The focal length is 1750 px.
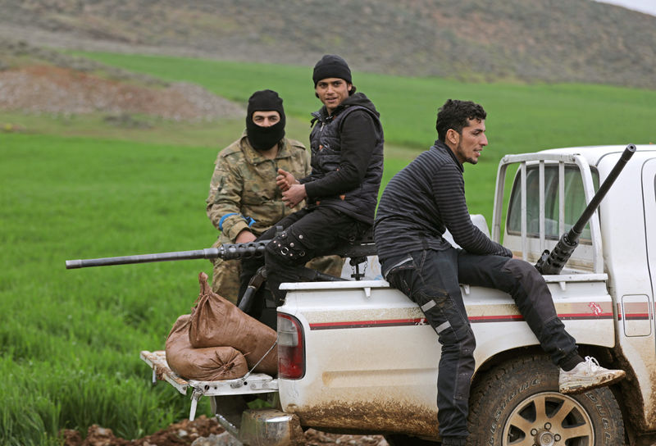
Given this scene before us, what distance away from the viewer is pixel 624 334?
9.49m

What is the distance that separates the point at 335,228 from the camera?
1058cm

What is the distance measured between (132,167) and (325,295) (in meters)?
46.7

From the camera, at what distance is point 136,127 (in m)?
80.0

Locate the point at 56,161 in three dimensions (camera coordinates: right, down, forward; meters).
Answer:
(-8.71, -1.98, 56.22)

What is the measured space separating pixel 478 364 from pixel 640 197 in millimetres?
1550

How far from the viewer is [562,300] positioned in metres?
9.34

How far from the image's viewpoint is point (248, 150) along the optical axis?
41.2 ft

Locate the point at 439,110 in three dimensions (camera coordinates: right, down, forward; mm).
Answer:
(633, -643, 10000)

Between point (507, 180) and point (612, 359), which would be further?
point (507, 180)

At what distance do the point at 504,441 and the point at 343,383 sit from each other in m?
0.97

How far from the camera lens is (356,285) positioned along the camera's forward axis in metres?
8.98

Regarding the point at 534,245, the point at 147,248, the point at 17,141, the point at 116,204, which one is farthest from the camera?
the point at 17,141

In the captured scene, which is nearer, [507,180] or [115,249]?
[115,249]

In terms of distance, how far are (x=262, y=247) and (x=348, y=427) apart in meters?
1.97

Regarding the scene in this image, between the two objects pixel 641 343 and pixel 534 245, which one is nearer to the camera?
pixel 641 343

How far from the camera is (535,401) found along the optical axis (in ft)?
30.5

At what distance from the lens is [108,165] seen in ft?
184

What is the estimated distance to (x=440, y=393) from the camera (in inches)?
349

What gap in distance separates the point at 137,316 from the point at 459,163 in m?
10.1

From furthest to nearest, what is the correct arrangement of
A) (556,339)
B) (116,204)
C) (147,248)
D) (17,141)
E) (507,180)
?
(17,141)
(507,180)
(116,204)
(147,248)
(556,339)

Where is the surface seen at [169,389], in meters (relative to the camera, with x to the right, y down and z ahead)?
(-1.31, 1.37, 14.45)

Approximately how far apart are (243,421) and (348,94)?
97.6 inches
